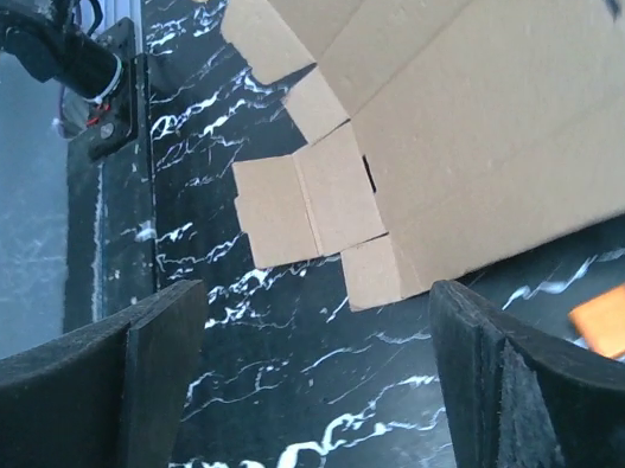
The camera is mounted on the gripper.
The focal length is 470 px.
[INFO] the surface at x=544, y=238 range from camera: 226 mm.
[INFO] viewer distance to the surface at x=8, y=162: 652 mm.
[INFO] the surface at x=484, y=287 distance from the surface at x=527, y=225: 61 mm.
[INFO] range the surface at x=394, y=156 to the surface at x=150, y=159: 291 mm.
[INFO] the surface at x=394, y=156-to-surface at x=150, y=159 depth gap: 183 mm.
